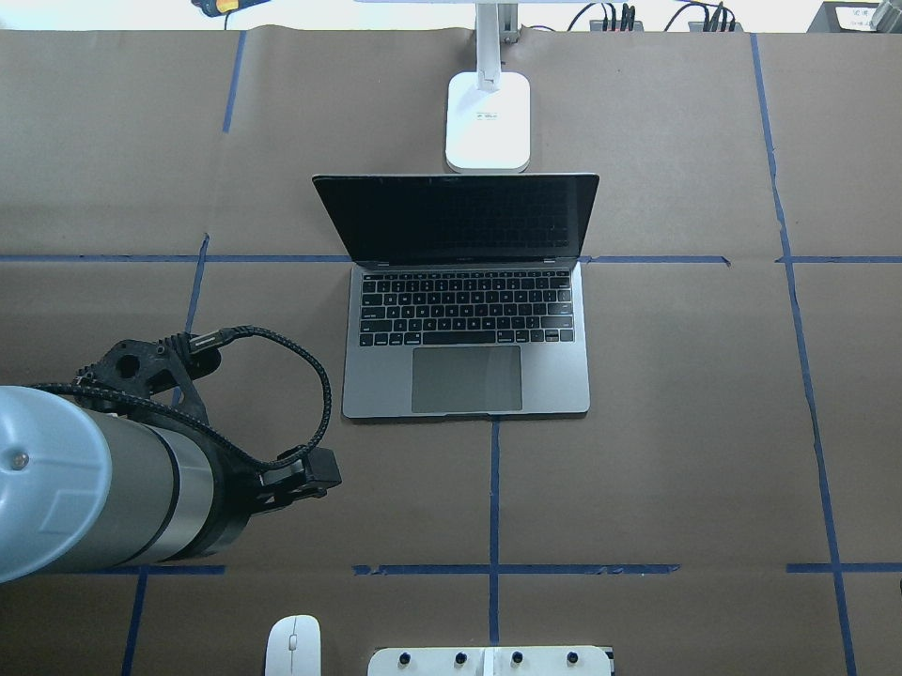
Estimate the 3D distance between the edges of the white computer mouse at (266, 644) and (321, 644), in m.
0.059
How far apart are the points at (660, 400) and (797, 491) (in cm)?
19.3
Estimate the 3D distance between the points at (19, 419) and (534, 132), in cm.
82.4
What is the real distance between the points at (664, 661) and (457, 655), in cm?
22.9
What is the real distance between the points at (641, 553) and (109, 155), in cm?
91.2
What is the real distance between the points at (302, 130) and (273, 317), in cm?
30.2
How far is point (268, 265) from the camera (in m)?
0.889
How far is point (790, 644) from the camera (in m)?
0.732
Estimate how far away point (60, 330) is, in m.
0.855
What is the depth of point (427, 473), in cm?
79.5
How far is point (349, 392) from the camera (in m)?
0.819
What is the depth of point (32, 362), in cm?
83.4
